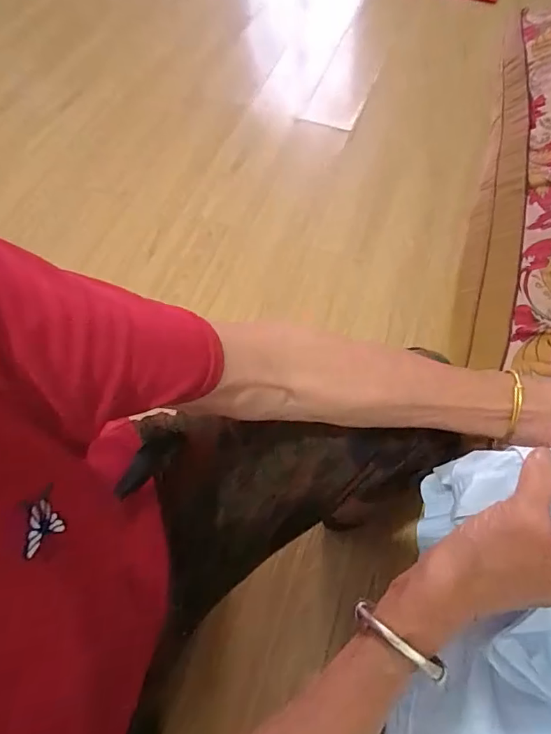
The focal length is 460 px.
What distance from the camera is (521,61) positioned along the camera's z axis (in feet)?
2.17

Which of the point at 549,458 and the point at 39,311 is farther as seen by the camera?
the point at 549,458

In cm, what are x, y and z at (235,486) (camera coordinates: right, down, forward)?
(-3.0, 10.3, 43.0)

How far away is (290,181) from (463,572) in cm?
97.9

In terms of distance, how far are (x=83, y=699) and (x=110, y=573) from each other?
6.6cm

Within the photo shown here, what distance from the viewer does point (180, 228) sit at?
1.09 metres

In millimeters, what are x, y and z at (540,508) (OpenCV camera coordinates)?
(151, 79, 246)

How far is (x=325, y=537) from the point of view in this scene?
31.07 inches

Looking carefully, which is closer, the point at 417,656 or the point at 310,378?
the point at 417,656

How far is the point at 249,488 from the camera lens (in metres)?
0.43

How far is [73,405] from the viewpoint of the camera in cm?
26.3

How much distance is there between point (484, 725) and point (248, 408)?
10.90 inches

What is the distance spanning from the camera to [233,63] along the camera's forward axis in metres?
1.29

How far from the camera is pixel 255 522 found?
1.386 ft

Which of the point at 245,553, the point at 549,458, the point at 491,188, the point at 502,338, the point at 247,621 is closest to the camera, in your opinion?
the point at 549,458

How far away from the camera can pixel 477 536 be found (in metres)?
0.25

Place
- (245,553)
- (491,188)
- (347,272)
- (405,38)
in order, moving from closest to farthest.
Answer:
1. (245,553)
2. (491,188)
3. (347,272)
4. (405,38)

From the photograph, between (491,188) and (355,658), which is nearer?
(355,658)

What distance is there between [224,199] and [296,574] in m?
0.79

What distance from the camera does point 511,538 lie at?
9.44 inches

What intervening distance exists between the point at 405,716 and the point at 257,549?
0.549 ft

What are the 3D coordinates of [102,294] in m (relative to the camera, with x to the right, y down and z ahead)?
(-0.089, -0.041, 0.263)

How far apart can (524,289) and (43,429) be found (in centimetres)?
46.6
